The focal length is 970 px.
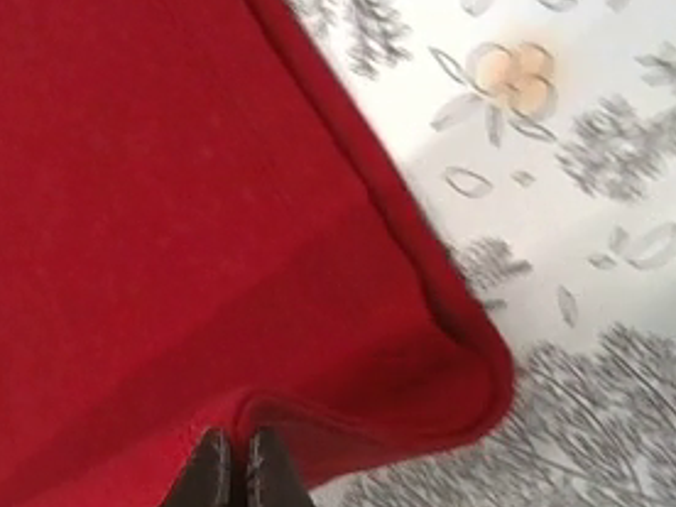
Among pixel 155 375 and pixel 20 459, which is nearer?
pixel 155 375

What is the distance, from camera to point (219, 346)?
25.1 centimetres

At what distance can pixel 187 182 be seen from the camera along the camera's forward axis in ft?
0.792

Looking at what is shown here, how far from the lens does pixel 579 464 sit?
199 millimetres

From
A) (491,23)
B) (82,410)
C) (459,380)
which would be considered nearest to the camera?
(491,23)

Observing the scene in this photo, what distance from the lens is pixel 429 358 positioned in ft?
0.695

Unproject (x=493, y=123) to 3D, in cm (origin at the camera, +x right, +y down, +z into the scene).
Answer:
(3.0, -2.5, 19.3)

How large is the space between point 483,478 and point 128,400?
115 mm

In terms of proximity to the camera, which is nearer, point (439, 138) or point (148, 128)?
point (439, 138)

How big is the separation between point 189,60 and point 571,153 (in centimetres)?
9.5

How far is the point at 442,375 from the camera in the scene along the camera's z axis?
0.694 feet

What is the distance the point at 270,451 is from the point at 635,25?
0.100 meters

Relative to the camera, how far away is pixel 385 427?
0.717ft

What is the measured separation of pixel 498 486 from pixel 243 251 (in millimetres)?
82

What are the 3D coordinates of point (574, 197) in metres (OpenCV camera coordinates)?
(0.044, -0.010, 0.187)

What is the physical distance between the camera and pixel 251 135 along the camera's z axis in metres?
0.226

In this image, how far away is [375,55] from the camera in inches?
8.02

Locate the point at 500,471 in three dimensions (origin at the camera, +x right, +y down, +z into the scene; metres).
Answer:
(0.035, 0.048, 0.211)

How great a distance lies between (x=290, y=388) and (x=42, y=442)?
118 mm

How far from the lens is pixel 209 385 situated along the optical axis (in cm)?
25.7

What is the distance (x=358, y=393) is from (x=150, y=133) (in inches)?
3.32

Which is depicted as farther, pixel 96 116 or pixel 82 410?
pixel 82 410

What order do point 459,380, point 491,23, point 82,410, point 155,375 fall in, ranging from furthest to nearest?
1. point 82,410
2. point 155,375
3. point 459,380
4. point 491,23
